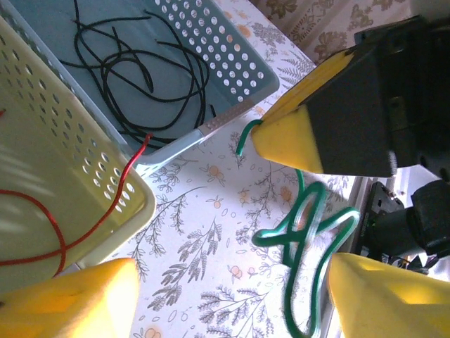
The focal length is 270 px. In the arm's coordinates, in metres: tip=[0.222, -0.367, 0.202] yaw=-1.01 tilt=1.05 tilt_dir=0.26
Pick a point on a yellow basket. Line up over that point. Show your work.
Yellow basket: pixel (58, 158)
Going straight down, the gripper lands at: (136, 304)
Gap right in the image ≈ -0.090 m
Gap up in the image ≈ 0.118 m
Image right, in the arm's axes = (cos(yaw), sin(yaw)) = (cos(-1.01), sin(-1.01)) = (0.532, -0.847)
Image up, in the arm's axes = (-sin(yaw), cos(yaw)) = (0.847, 0.532)
Move = gap right × image right + gap up × image up = -0.090 × (0.532, -0.847) + 0.118 × (0.847, 0.532) = (0.052, 0.139) m
New position = tip + move = (0.222, -0.367) + (0.052, 0.139) = (0.274, -0.228) m
Length of the move = √(0.052² + 0.139²) = 0.148 m
Lined up to begin with (within 0.02 m)? 0.148 ≥ 0.02, so no
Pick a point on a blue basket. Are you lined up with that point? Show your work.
Blue basket: pixel (242, 80)
Going straight down, the gripper lands at: (136, 304)
Gap right in the image ≈ 0.083 m
Gap up in the image ≈ 0.258 m
Image right, in the arm's axes = (cos(yaw), sin(yaw)) = (cos(-1.01), sin(-1.01)) = (0.532, -0.847)
Image up, in the arm's axes = (-sin(yaw), cos(yaw)) = (0.847, 0.532)
Move = gap right × image right + gap up × image up = 0.083 × (0.532, -0.847) + 0.258 × (0.847, 0.532) = (0.263, 0.067) m
New position = tip + move = (0.222, -0.367) + (0.263, 0.067) = (0.485, -0.300) m
Length of the move = √(0.263² + 0.067²) = 0.271 m
Lined up (within 0.02 m)? 0.271 ≥ 0.02, so no
